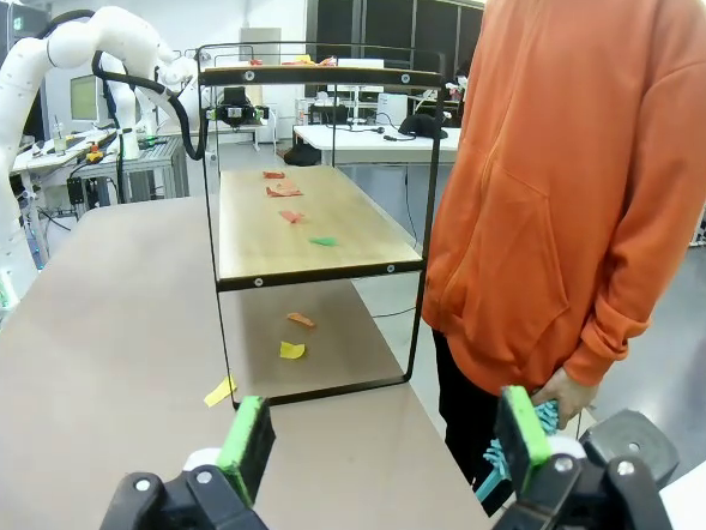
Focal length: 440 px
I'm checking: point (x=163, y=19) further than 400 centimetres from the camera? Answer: yes
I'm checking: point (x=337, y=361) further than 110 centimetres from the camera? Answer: no
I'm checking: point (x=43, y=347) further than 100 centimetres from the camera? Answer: no
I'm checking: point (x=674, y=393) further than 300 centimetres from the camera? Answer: no
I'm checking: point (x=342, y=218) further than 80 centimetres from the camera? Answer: no
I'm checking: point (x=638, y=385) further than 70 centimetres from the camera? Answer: yes
